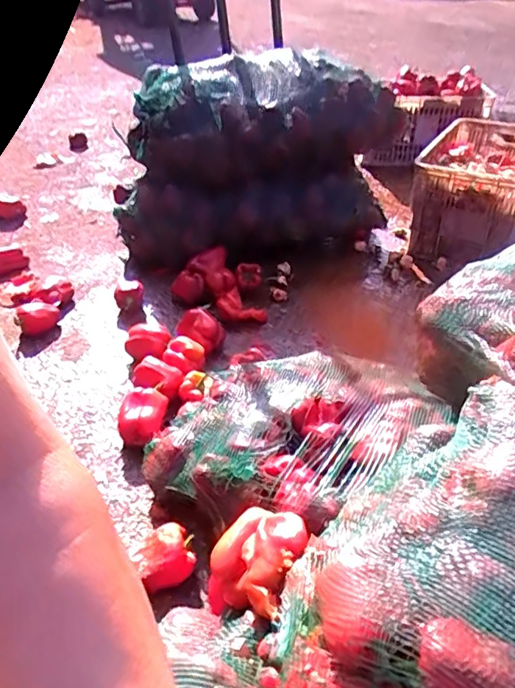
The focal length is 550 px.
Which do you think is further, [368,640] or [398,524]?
[398,524]

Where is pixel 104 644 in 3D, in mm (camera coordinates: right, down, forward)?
(-71, 139, 254)

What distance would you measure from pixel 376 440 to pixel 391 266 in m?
0.87

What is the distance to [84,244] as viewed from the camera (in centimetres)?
175.8

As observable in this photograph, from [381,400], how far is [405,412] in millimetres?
62

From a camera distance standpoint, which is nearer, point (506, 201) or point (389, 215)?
point (506, 201)

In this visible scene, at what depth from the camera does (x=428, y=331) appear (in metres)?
0.95

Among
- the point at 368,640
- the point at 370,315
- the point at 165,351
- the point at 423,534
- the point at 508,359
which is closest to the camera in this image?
the point at 368,640

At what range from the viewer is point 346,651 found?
52.6 cm

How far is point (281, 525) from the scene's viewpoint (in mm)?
719

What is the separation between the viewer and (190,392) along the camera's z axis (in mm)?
1125

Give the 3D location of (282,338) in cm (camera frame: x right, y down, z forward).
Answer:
(6.2, -1.4, 137.3)

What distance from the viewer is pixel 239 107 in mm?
1458

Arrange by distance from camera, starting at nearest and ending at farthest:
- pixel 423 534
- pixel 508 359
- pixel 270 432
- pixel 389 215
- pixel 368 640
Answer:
pixel 368 640 < pixel 423 534 < pixel 508 359 < pixel 270 432 < pixel 389 215

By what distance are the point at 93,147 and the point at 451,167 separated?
64.88 inches

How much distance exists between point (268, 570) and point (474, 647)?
24.0cm

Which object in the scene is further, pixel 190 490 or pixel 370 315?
pixel 370 315

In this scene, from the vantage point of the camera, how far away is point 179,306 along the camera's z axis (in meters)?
1.48

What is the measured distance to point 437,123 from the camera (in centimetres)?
203.4

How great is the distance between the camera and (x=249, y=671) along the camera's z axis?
61.8 centimetres

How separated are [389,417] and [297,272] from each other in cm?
76.6

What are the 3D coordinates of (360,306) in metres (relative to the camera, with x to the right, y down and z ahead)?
(0.281, -0.103, 1.488)

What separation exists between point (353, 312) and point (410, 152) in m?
1.14
